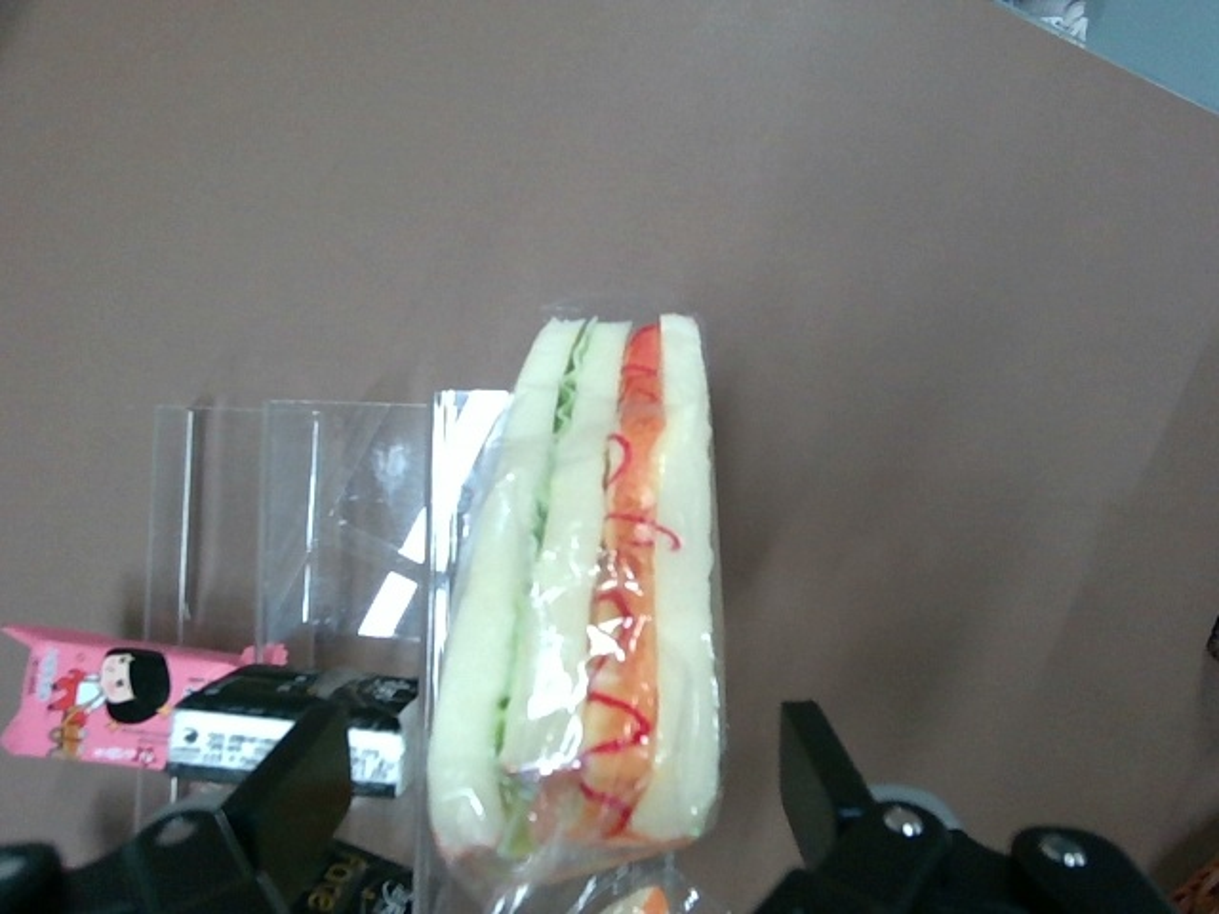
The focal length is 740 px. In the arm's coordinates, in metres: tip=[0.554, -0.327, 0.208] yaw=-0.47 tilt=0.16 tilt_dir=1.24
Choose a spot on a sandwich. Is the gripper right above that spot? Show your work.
Sandwich: pixel (583, 612)
Spot straight below the gripper: (571, 709)
Error right in the image ≈ 0.004 m
Error up in the image ≈ 0.022 m
Image right, in the arm's axes = (cos(yaw), sin(yaw)) = (cos(-0.47), sin(-0.47)) = (0.892, -0.453)
Image up, in the arm's axes = (-sin(yaw), cos(yaw)) = (0.453, 0.892)
Move = error right · image right + error up · image up = 0.004 · (0.892, -0.453) + 0.022 · (0.453, 0.892) = (0.014, 0.018) m
Goal = tip + move = (0.554, -0.327) + (0.014, 0.018) = (0.568, -0.309) m
Length of the move = √(0.014² + 0.018²) = 0.023 m
Lined up (within 0.02 m)? 0.023 ≥ 0.02, so no
